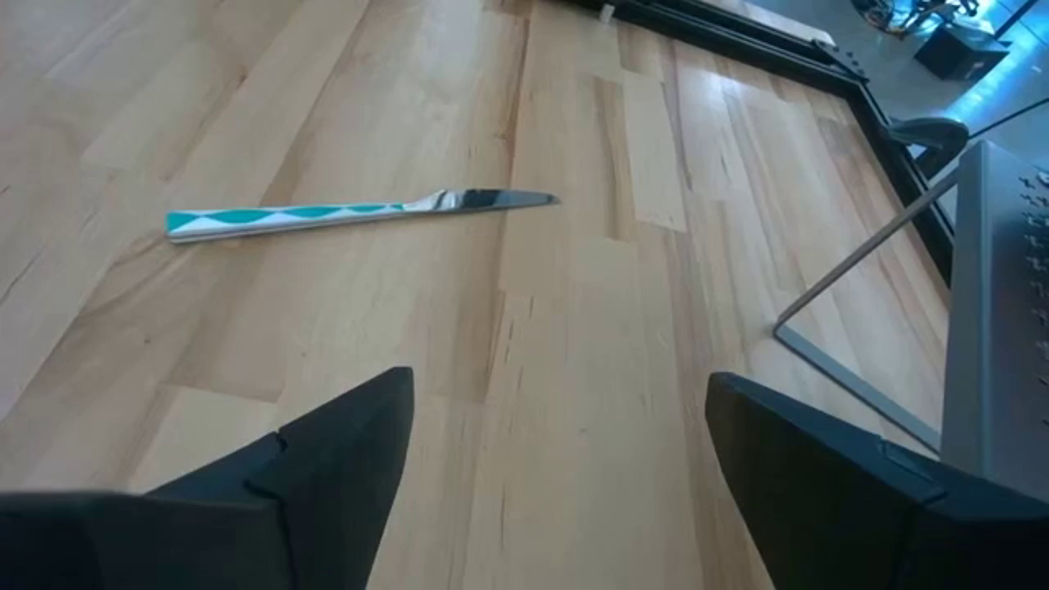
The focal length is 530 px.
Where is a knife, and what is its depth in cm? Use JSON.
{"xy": [354, 213], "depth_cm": 29.9}
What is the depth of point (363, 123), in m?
0.354
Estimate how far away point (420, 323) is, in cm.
27.8
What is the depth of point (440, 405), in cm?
25.5
